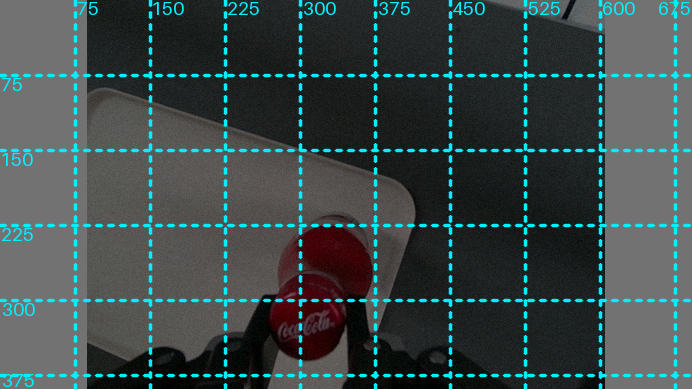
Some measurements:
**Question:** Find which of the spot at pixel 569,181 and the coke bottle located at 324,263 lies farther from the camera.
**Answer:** the spot at pixel 569,181

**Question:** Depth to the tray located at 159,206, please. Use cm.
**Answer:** approx. 39.6 cm

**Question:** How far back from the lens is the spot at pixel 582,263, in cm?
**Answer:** approx. 34.9 cm

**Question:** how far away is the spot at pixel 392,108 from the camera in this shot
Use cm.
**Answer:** approx. 37.0 cm

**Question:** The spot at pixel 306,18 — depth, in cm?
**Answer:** approx. 38.0 cm

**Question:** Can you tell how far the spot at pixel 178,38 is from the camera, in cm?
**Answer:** approx. 39.5 cm

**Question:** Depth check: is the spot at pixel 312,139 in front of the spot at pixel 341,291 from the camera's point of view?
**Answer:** no

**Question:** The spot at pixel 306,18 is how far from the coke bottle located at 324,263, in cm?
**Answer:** approx. 29.5 cm

